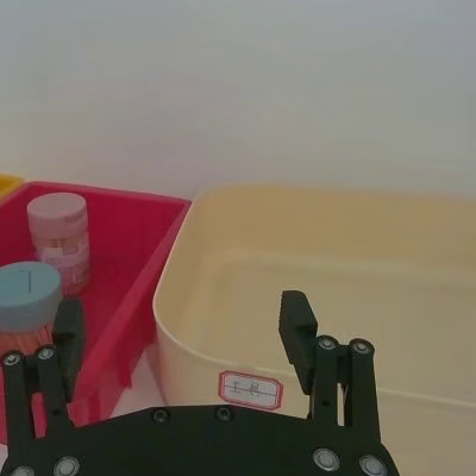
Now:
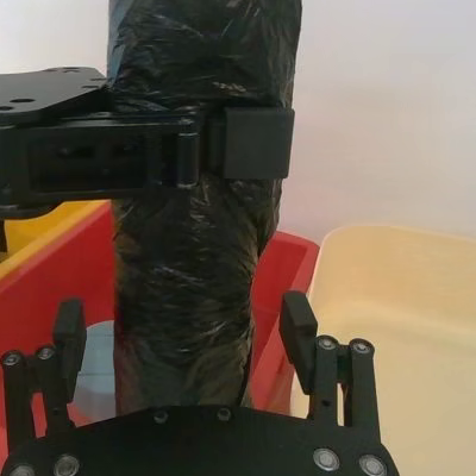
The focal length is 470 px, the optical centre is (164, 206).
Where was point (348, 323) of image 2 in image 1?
[224, 268]
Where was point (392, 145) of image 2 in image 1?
[247, 121]
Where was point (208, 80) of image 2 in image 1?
moved
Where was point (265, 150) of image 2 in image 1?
moved
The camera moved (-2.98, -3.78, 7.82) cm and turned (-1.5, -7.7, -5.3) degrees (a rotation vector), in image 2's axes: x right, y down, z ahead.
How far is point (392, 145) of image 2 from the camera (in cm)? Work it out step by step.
Match in image 1: (247, 121)
Lens distortion: small
Corrected for the turn = (247, 121) rotated by (1.5, 7.7, 5.3) degrees = (323, 116)
Shift in x = 323 − 392 = -69 px
Pixels from centre = 323 − 164 = 159 px
Depth = (focal length × move right − pixels from centre × move ahead) / shift = (470 × (-2.98) − 159 × 7.82) / (-69) = (-1400.6 − 1243.38) / (-69) = -2643.98 / (-69) = 38.3 cm
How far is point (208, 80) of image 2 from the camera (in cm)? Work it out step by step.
Match in image 1: it moved, so can't triangulate
Depth by eye ≈ 11.4 cm
